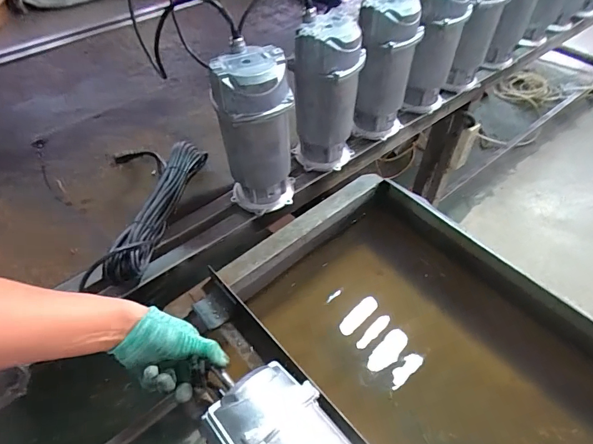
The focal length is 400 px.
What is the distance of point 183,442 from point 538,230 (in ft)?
5.711

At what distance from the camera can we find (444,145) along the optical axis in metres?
1.331

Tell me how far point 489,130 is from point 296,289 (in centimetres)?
215.4

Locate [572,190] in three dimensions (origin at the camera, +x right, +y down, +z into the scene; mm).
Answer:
(1346, -153, 1938)

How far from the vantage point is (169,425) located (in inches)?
51.71

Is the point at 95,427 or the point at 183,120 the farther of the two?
the point at 95,427

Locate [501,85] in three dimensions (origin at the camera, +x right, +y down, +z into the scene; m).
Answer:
(1.307, -0.872, 2.537)

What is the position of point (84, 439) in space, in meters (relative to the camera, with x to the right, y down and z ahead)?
(-0.704, 0.724, 1.316)

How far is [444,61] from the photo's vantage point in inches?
37.25

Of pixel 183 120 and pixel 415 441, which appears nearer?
pixel 415 441

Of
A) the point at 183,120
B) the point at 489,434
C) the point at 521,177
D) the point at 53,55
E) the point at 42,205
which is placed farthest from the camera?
the point at 521,177

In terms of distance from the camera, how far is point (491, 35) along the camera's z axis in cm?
100.4

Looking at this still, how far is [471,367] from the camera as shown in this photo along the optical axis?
0.778m

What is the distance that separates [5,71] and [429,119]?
4.041 feet

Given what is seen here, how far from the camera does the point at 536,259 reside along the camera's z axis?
1.798 m

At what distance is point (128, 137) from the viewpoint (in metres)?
1.010

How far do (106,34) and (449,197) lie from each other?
159.6 cm

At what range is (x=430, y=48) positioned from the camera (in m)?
0.887

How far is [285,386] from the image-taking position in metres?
0.499

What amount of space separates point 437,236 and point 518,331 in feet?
0.771

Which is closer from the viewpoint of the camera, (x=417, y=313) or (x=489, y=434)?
(x=489, y=434)

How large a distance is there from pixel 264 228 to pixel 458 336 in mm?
456

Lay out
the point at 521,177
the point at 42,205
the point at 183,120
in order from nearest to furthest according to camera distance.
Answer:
the point at 42,205, the point at 183,120, the point at 521,177
